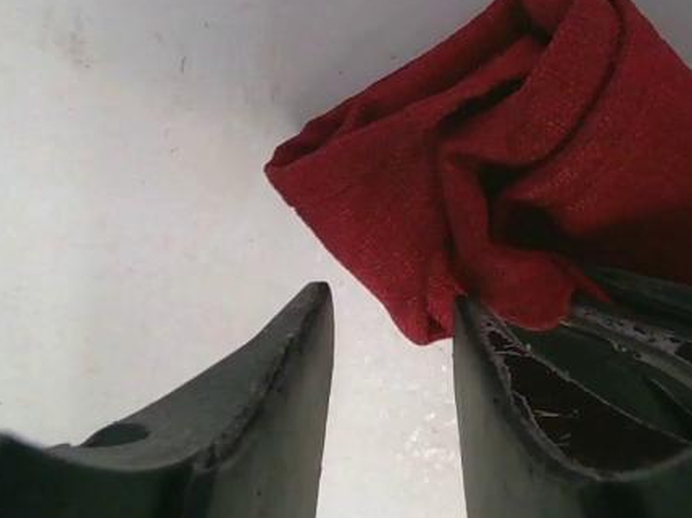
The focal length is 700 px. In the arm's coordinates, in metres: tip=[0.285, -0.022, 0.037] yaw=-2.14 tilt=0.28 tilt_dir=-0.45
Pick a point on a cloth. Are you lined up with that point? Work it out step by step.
Cloth: pixel (544, 152)
Going straight down, the gripper lands at: (386, 304)
Gap right in the image ≈ 0.030 m
Gap up in the image ≈ 0.038 m
Image right, in the arm's axes = (cos(yaw), sin(yaw)) = (cos(-2.14), sin(-2.14)) = (-0.539, -0.842)
Image up, in the arm's axes = (-sin(yaw), cos(yaw)) = (0.842, -0.539)
Move = gap right · image right + gap up · image up = 0.030 · (-0.539, -0.842) + 0.038 · (0.842, -0.539) = (0.016, -0.046) m
Goal = tip + move = (0.285, -0.022) + (0.016, -0.046) = (0.301, -0.068) m
Length of the move = √(0.016² + (-0.046)²) = 0.049 m
Lined up (within 0.02 m)? 0.049 ≥ 0.02, so no
